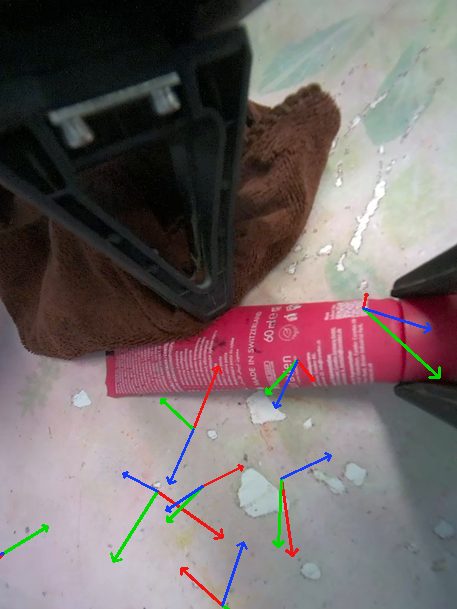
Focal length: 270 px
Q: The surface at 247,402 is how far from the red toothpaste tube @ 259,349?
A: 2.9cm
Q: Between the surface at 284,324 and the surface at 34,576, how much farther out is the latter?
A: 2.6cm
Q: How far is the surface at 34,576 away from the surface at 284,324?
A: 17.1cm
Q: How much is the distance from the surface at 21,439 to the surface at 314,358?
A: 15.5cm
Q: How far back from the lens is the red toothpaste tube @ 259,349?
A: 9.7cm
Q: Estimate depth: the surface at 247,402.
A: 11.0cm
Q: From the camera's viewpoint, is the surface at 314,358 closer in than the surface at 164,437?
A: yep
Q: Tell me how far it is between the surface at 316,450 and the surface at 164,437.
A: 6.4cm
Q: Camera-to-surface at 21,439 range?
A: 14.5cm
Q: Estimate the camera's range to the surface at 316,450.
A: 9.7cm
